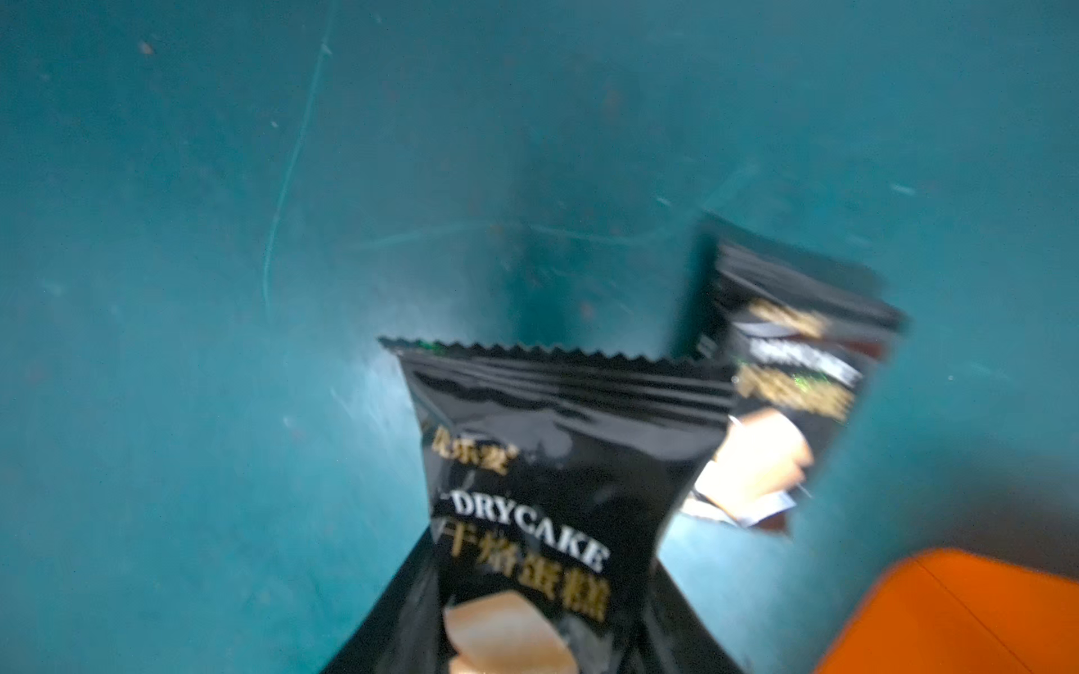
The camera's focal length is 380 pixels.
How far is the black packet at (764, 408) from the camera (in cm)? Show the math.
True size ≈ 6.8 cm
Edges: (722, 520), (814, 277)
Apparent size = sqrt((814 - 722)^2 + (520 - 277)^2) = 260 px
Depth = focal length * true size / apparent size = 380 * 6.8 / 260 = 9.9 cm
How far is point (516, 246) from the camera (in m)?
0.101
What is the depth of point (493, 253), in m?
0.102
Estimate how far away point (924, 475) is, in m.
0.121
